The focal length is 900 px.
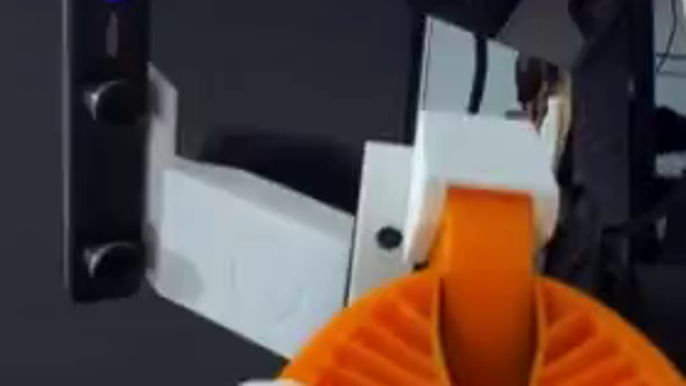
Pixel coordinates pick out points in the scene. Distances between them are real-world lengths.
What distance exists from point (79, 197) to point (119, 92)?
4.5 centimetres

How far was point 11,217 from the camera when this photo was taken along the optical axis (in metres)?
2.786

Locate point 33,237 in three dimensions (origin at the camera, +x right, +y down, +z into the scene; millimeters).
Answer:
(-887, 133, 2746)

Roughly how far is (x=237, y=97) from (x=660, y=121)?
7.419ft

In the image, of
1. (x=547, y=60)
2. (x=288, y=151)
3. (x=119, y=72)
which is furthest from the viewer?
(x=547, y=60)

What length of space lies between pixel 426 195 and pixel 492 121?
50mm

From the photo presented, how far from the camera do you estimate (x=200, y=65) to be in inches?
119.80

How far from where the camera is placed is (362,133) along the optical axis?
2855 millimetres

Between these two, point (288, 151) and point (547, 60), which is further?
point (547, 60)

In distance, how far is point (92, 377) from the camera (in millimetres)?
2508

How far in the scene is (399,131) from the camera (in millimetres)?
2842

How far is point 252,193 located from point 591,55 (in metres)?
0.624

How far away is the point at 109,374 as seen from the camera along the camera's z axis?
98.73 inches

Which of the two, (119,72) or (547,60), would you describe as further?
(547,60)

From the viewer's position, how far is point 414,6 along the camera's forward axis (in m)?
0.909

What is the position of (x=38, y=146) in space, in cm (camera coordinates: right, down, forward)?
(-91.9, -13.8, 290.9)

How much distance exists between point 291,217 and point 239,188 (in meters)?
0.028

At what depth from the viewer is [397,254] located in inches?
11.12

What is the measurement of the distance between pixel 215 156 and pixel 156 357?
88.49 inches

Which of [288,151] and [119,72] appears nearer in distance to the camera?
[119,72]

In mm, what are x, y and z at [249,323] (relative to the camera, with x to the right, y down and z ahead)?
(-34, 49, 338)

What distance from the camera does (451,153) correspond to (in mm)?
233

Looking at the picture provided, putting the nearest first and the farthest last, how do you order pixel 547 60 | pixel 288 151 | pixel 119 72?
1. pixel 119 72
2. pixel 288 151
3. pixel 547 60
